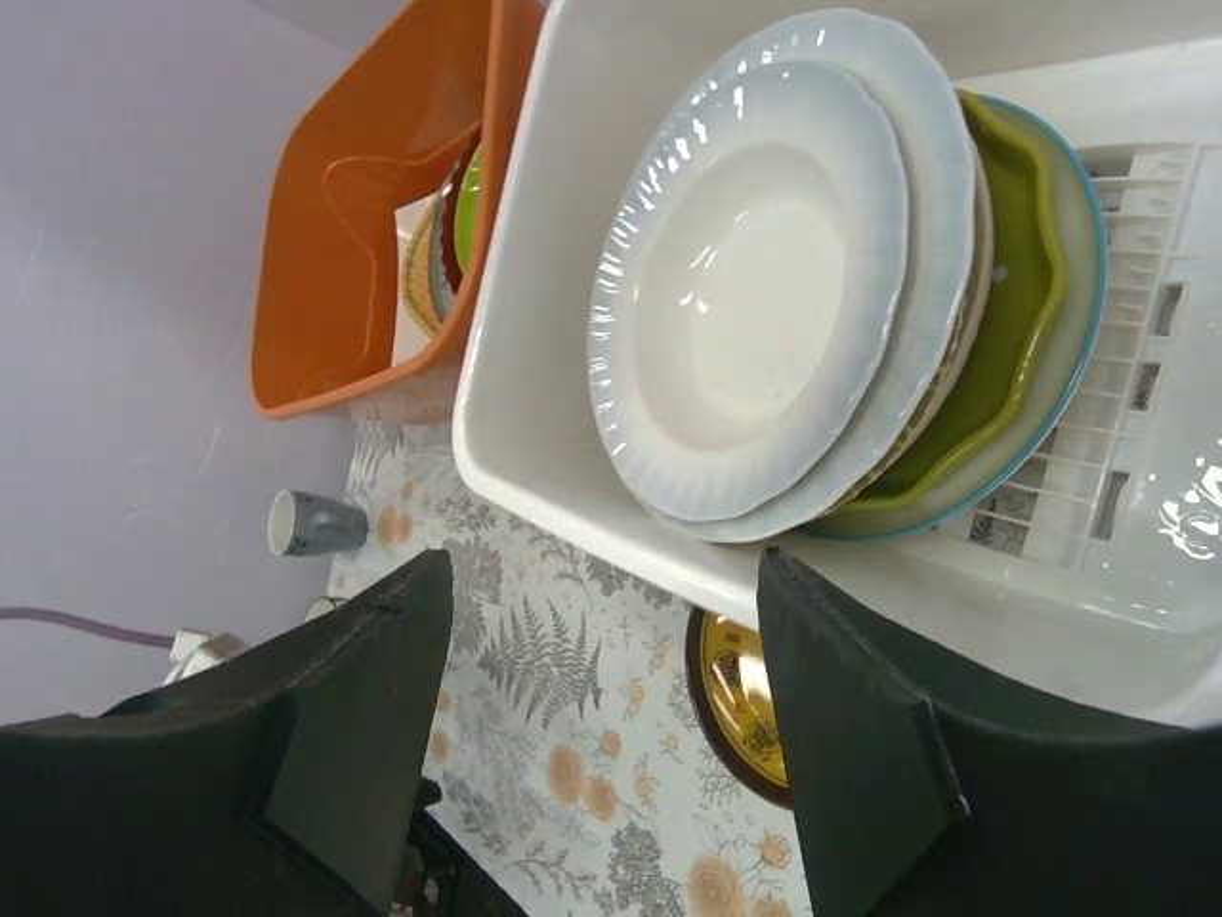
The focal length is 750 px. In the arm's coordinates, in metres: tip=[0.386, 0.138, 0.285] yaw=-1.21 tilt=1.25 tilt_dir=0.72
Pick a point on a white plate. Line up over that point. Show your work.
White plate: pixel (749, 281)
Spot straight below the gripper: (1033, 601)
Gap right in the image: about -0.069 m
Gap up in the image: about 0.137 m
Image right, in the arm's axes = (cos(yaw), sin(yaw)) = (cos(-1.21), sin(-1.21)) = (0.353, -0.936)
Image up, in the arm's axes = (-sin(yaw), cos(yaw)) = (0.936, 0.353)
Move = gap right * image right + gap up * image up = -0.069 * (0.353, -0.936) + 0.137 * (0.936, 0.353) = (0.104, 0.113) m
Goal = tip + move = (0.386, 0.138) + (0.104, 0.113) = (0.490, 0.251) m
Distance to move = sqrt(0.104^2 + 0.113^2) = 0.154 m
Lined up before moving (within 0.02 m)? 0.154 >= 0.02, so no
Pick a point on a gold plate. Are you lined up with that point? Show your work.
Gold plate: pixel (728, 679)
Spot straight below the gripper: (1033, 601)
Gap right in the image: about -0.182 m
Gap up in the image: about -0.039 m
Image right, in the arm's axes = (cos(yaw), sin(yaw)) = (cos(-1.21), sin(-1.21)) = (0.353, -0.936)
Image up, in the arm's axes = (-sin(yaw), cos(yaw)) = (0.936, 0.353)
Move = gap right * image right + gap up * image up = -0.182 * (0.353, -0.936) + (-0.039) * (0.936, 0.353) = (-0.101, 0.157) m
Goal = tip + move = (0.386, 0.138) + (-0.101, 0.157) = (0.285, 0.295) m
Distance to move = sqrt((-0.101)^2 + 0.157^2) = 0.187 m
Lined up (within 0.02 m)? 0.187 >= 0.02, so no
